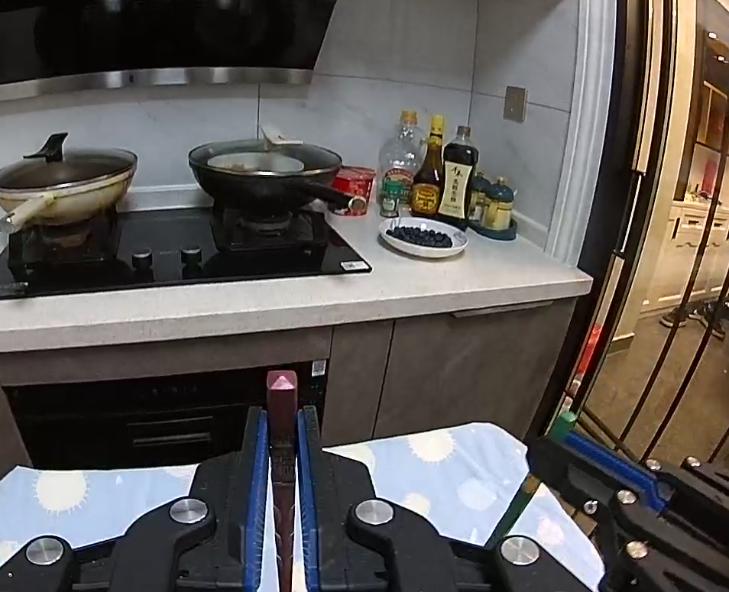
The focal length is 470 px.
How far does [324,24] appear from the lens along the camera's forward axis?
97.2 cm

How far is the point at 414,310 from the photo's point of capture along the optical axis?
2.813 ft

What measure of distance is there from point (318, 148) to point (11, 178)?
66.0 cm

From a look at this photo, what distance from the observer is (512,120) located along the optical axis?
1.217 meters

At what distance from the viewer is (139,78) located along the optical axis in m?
0.941

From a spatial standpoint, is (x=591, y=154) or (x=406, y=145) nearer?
(x=591, y=154)

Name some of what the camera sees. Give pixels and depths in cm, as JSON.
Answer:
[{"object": "hob", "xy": [166, 260], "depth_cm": 84.0}, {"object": "cloth-covered table", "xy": [434, 467], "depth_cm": 55.8}, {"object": "lidded wok", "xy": [63, 184], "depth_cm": 71.9}, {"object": "black pan", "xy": [266, 169], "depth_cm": 88.4}, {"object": "maroon chopstick", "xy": [283, 413], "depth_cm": 10.9}]

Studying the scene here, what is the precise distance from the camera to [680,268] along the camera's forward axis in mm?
2730

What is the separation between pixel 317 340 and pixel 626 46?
95.0 centimetres

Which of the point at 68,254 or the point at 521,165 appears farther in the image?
the point at 521,165

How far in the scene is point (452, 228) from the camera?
110.4cm

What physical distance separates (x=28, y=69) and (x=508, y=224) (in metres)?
1.260

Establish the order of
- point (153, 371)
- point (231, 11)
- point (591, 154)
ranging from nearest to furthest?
1. point (153, 371)
2. point (231, 11)
3. point (591, 154)

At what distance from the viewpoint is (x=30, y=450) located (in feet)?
2.267

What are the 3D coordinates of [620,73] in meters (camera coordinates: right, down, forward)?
(0.609, -0.494, 0.874)

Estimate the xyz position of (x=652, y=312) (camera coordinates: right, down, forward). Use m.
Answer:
(1.980, 0.104, 2.775)

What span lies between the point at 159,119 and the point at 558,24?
41.40 inches

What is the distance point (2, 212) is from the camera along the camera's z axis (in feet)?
3.148
